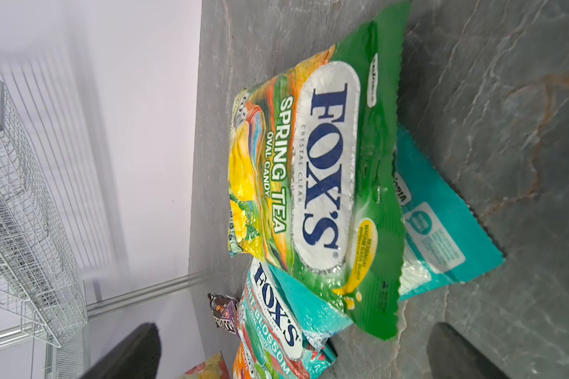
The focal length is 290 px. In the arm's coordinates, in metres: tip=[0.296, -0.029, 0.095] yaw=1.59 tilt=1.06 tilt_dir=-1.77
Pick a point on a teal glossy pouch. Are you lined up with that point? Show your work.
Teal glossy pouch: at (440, 237)
Spot straight below the gripper: (391, 295)
Offset right in the image ≈ -0.006 m (measured in the arm's xy plane; from this camera angle, the point appears right of the landing spot)
Offset up in the image ≈ 0.013 m
Image right, in the arm's axes = (cos(yaw), sin(yaw)) = (cos(1.59), sin(1.59)) = (-0.019, 1.000)
Image up, in the arm's axes = (-sin(yaw), cos(yaw)) = (-1.000, -0.019)
Move = offset right × image right + offset up × image up = -0.006 × (-0.019, 1.000) + 0.013 × (-1.000, -0.019) = (-0.013, -0.006) m
Goal = tip + move = (0.296, -0.029) + (-0.013, -0.006) = (0.283, -0.035) m
Distance to move = √((-0.013)² + (-0.006)²) = 0.014 m
Lined up (within 0.02 m)? 0.014 < 0.02, so yes
